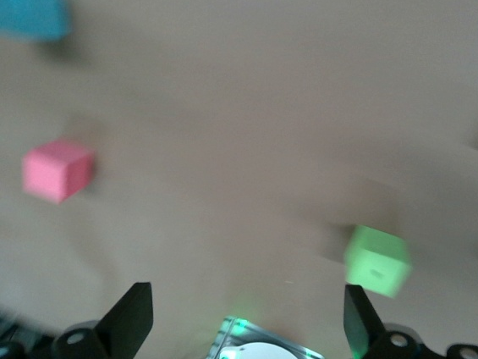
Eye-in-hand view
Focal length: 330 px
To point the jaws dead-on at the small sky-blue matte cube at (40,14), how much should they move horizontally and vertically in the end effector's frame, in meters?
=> The gripper should go 0.267m to the left and 0.221m up.
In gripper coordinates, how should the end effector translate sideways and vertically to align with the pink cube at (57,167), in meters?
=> The in-plane displacement from the gripper axis to the pink cube at (57,167) amounts to 0.284m to the left and 0.034m up.
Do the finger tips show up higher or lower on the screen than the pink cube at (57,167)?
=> The finger tips are lower in the photo.
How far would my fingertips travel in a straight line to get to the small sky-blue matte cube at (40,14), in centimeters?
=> 43.1cm, roughly.
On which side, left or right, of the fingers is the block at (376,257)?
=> Pretty sure it's right.
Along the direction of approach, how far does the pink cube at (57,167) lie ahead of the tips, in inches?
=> 11.5in forward.
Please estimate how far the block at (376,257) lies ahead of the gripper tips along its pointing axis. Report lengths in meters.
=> That'd be 0.252m.
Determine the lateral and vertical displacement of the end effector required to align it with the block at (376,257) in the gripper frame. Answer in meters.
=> The in-plane displacement from the gripper axis to the block at (376,257) amounts to 0.148m to the right and 0.081m down.
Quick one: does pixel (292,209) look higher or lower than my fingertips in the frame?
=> In the frame, pixel (292,209) appears higher than the fingertips.
